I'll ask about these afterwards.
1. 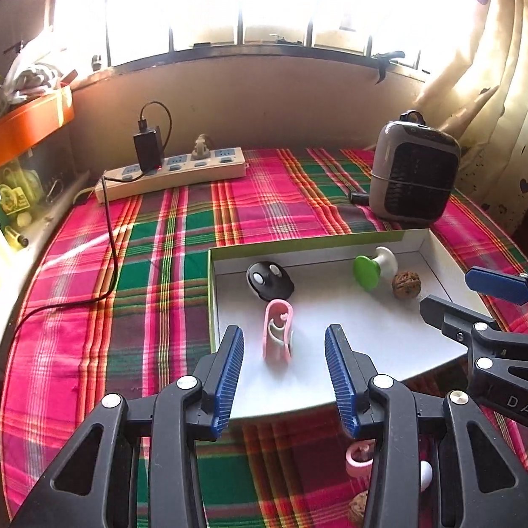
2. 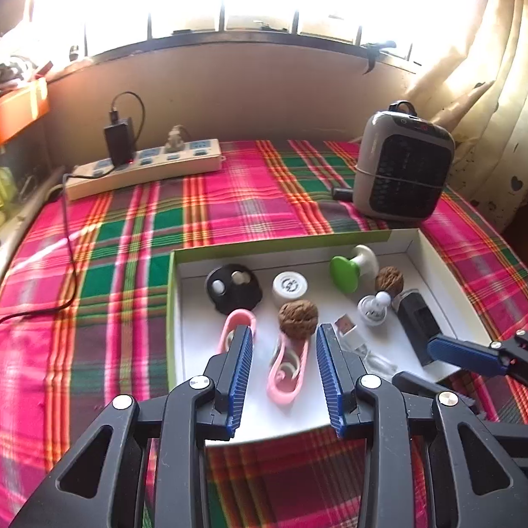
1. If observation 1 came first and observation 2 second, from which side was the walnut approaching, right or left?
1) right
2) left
1
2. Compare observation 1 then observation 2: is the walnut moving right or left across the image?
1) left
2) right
1
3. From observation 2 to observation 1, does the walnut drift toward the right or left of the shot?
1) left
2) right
2
